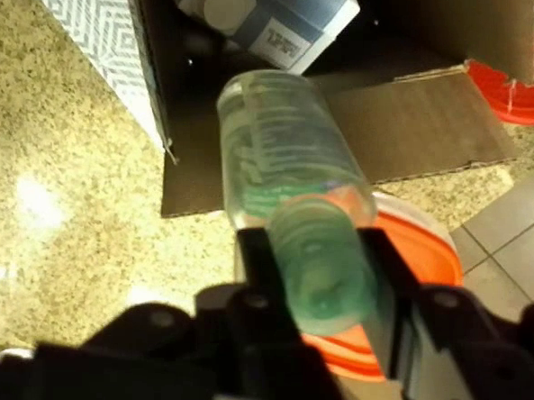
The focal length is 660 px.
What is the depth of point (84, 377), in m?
0.086
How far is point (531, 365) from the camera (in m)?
0.101
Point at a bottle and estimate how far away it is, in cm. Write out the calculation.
Location: (287, 159)
Edge pixels: (221, 155), (347, 145)
Apparent span = √((347 − 221)² + (155 − 145)²) = 126 px
Actual span ≈ 3.6 cm
Distance from the camera = focal length × actual span ÷ apparent span = 660 × 3.6 ÷ 126 = 18.9 cm
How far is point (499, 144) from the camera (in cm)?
29.1
